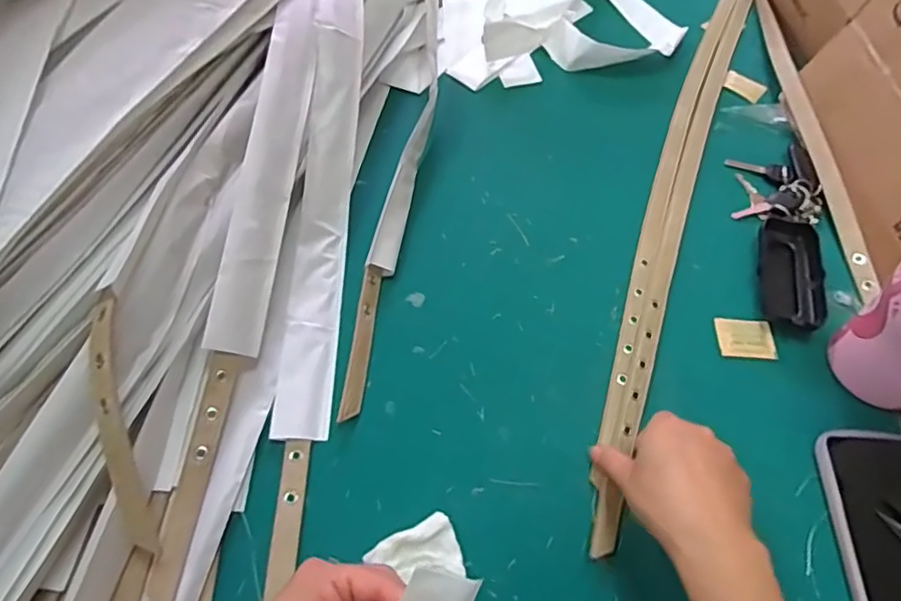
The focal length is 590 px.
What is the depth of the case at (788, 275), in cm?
53.7
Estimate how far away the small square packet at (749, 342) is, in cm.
51.2
